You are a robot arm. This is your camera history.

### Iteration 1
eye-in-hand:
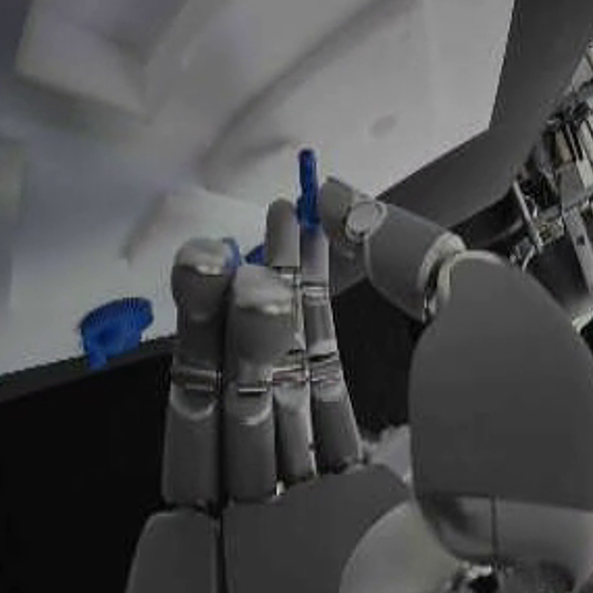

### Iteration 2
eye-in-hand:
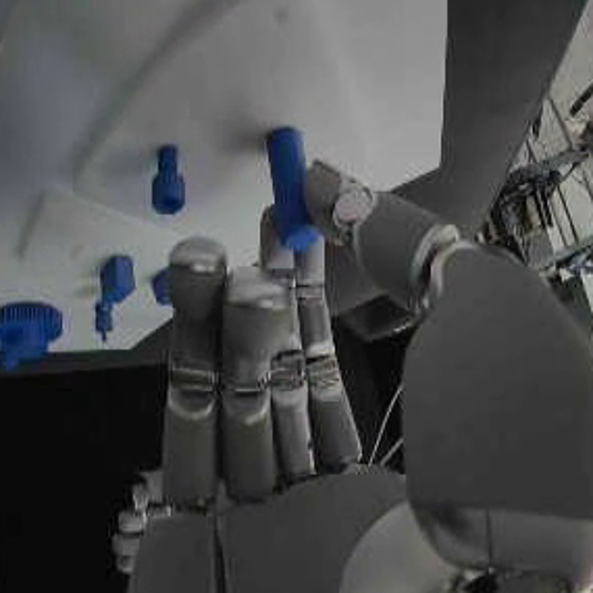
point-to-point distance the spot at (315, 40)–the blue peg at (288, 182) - 45mm
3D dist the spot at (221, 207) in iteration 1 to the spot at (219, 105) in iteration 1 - 62mm
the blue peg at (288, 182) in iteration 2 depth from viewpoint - 112mm
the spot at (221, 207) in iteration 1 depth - 158mm
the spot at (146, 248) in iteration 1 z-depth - 154mm
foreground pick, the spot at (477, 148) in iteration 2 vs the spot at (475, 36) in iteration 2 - The spot at (475, 36) in iteration 2
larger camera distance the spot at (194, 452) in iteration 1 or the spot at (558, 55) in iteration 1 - The spot at (558, 55) in iteration 1
